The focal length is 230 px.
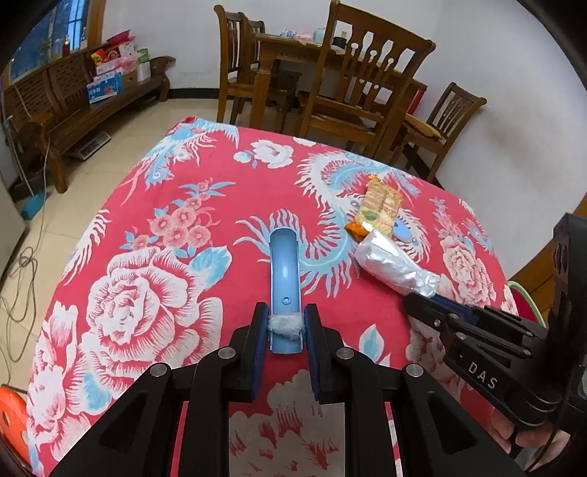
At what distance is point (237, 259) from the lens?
17.3 cm

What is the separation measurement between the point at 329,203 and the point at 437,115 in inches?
70.86

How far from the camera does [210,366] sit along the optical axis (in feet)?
0.218

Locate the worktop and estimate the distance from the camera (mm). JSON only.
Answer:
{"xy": [153, 204], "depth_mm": 188}

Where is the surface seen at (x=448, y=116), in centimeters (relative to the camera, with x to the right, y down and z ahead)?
(117.3, -98.8, 113.2)

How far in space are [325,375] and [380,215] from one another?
178mm

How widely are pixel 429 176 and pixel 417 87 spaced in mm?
788

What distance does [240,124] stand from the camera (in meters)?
1.537

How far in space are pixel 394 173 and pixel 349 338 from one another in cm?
30.0

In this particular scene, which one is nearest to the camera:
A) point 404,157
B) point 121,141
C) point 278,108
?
point 278,108

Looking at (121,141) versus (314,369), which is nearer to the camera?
(314,369)

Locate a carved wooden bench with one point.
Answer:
(73,98)

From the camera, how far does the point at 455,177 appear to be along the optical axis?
1259 millimetres

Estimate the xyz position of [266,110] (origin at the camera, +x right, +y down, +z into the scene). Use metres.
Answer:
(-0.204, -1.281, 1.786)

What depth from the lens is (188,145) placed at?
0.853 feet

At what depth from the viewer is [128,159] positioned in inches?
43.64

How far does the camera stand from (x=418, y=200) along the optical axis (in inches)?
11.79

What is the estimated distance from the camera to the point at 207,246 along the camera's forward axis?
174 millimetres

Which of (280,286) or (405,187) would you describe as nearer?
(280,286)
